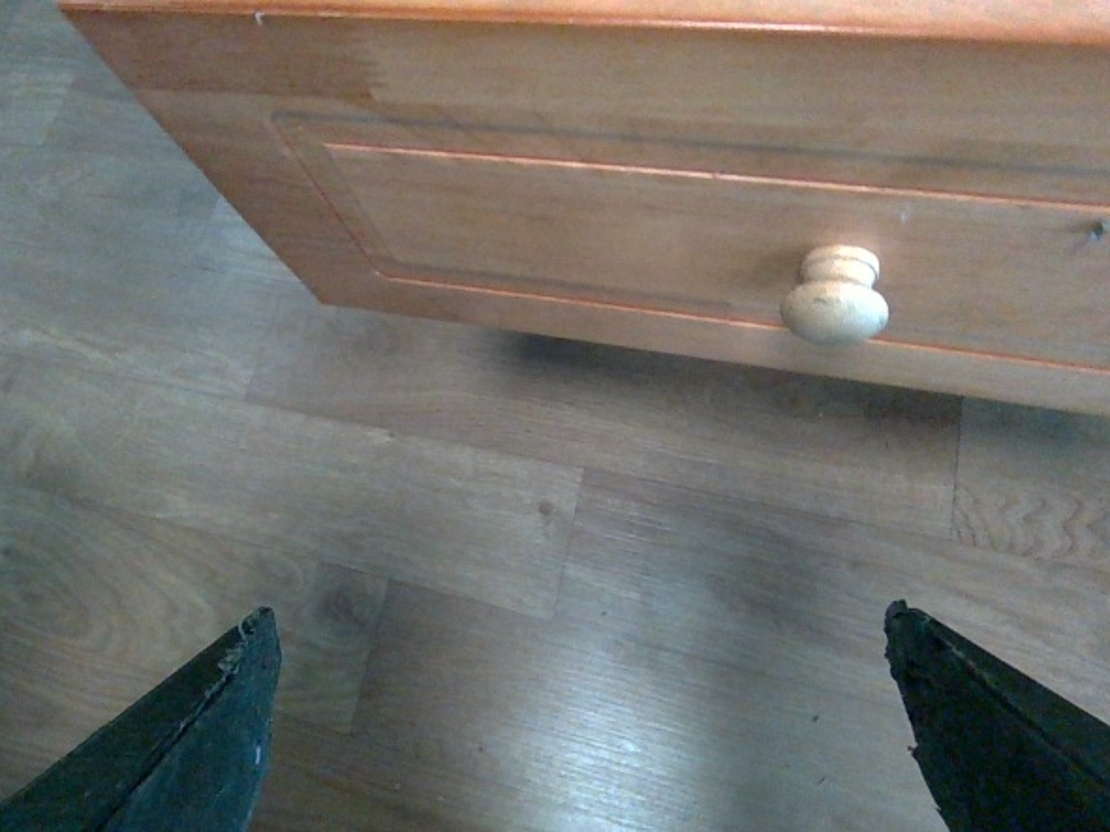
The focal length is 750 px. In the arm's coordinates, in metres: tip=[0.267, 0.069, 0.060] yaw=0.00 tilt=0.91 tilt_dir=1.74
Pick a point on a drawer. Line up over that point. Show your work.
Drawer: at (620, 224)
Where the gripper would land: (656, 724)
Error right in the picture ≈ 0.007 m, ignoring height (the point only appears left of the landing spot because of the viewpoint)
Error up in the picture ≈ 0.113 m
Picture right, in the arm's axes = (cos(yaw), sin(yaw)) = (cos(0.00), sin(0.00)) = (1.000, 0.000)
Picture up, in the arm's axes = (-sin(yaw), cos(yaw)) = (0.000, 1.000)
Move = error right × picture right + error up × picture up = 0.007 × (1.000, 0.000) + 0.113 × (0.000, 1.000) = (0.007, 0.113) m
Goal = tip + move = (0.267, 0.069) + (0.007, 0.113) = (0.274, 0.182) m
Distance to move = √(0.007² + 0.113²) = 0.113 m
Already lined up (within 0.02 m)? 0.113 ≥ 0.02, so no
